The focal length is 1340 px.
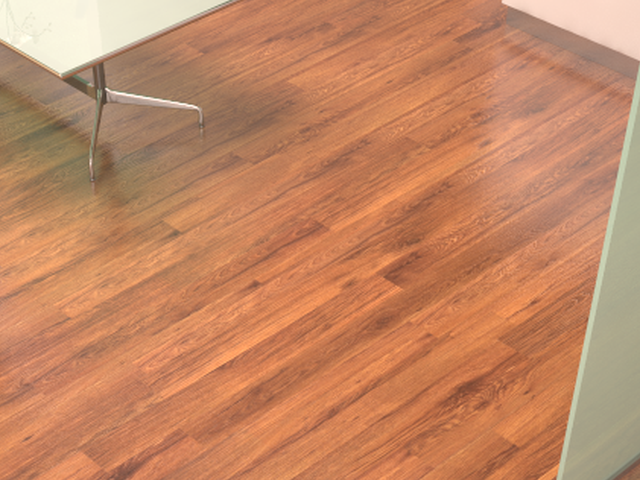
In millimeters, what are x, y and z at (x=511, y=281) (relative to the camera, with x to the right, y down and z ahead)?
(619, 138, 4428)

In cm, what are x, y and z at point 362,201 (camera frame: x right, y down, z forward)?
(15, -13, 481)

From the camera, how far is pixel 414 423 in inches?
152

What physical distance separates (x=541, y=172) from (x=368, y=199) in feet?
2.12

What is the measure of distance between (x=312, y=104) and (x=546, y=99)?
0.90 metres

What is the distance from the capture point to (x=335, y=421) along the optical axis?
12.7 feet

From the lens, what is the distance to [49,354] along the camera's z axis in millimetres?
4102

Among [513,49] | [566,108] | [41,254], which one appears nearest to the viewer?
[41,254]

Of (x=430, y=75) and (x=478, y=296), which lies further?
(x=430, y=75)

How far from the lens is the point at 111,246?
4.57 m

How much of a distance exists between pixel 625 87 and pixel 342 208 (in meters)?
1.38

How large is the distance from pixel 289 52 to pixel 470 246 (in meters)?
1.48

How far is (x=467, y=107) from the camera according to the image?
210 inches

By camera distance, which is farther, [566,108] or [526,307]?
[566,108]

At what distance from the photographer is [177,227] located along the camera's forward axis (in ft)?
15.3

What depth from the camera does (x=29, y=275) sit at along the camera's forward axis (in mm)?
4432

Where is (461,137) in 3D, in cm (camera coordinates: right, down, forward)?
(52, -37, 515)

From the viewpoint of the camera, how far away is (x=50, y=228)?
15.3 ft

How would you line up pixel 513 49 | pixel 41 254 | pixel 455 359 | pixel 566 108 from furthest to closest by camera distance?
pixel 513 49
pixel 566 108
pixel 41 254
pixel 455 359

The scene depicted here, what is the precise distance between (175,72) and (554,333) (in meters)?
2.08

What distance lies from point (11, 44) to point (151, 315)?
1.00m

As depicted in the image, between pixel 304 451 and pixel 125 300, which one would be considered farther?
pixel 125 300

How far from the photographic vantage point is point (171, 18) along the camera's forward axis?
183 inches
